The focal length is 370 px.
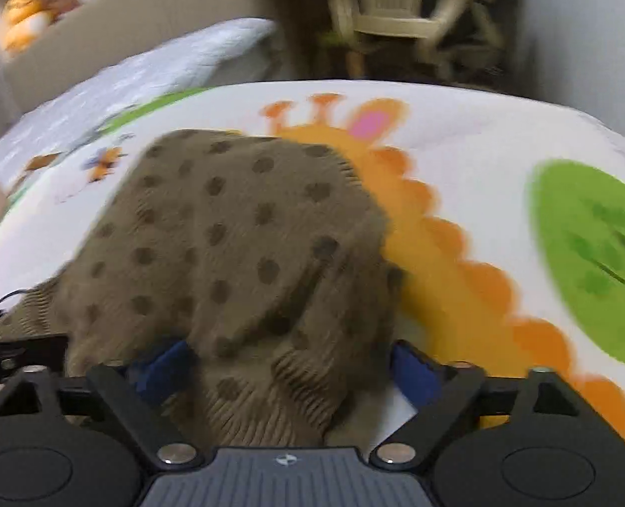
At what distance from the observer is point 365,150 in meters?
0.26

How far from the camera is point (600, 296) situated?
5.51 inches

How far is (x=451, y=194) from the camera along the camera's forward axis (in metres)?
0.21

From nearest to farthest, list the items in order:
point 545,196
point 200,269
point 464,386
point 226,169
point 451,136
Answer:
point 464,386
point 200,269
point 226,169
point 545,196
point 451,136

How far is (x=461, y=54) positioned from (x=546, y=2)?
374mm

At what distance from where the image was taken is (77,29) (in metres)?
1.05

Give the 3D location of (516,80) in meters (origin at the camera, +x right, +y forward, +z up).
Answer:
(0.797, 1.174, 0.665)

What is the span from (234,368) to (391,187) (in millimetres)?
156

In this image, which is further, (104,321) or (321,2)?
(321,2)

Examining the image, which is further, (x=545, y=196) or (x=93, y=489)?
(x=545, y=196)

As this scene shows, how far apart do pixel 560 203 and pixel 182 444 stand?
0.22m

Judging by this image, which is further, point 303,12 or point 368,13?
point 303,12

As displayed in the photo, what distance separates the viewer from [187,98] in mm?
414

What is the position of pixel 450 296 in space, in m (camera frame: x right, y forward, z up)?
(0.065, 0.167, -0.020)

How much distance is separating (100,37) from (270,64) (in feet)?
2.32

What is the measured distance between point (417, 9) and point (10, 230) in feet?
3.15

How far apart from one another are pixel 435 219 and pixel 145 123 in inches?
14.28

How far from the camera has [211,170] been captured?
0.532 feet

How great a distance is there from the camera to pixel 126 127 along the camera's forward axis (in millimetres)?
414

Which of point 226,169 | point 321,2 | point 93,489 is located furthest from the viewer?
point 321,2

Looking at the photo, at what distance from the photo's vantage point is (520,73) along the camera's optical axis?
1.12m

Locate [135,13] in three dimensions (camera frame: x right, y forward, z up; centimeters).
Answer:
(-60.7, 100.5, 85.6)

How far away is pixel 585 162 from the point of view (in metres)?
0.20
